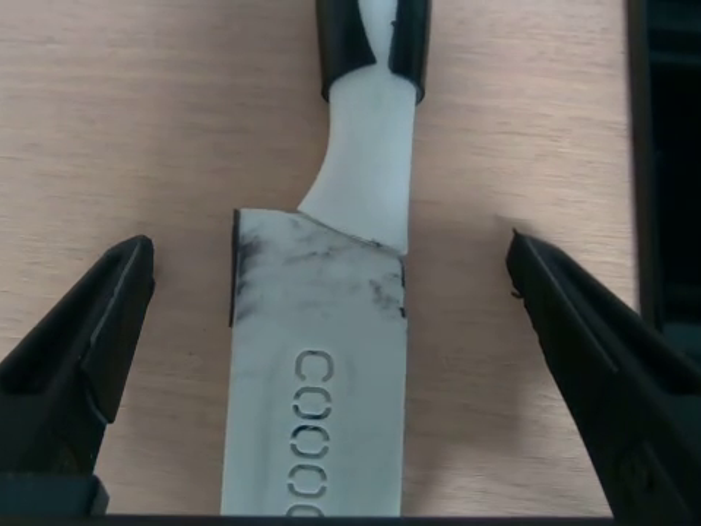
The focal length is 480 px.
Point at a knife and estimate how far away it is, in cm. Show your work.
Pixel: (323, 344)
Edges: (233, 252), (405, 262)
Span in pixels = √((405 - 233)² + (262 - 252)²) = 172 px
True span ≈ 4.2 cm
Distance = focal length · true span / span in pixels = 480 · 4.2 / 172 = 11.7 cm
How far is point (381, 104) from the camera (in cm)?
12.3
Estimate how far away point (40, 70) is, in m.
0.150
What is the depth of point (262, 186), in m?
0.138
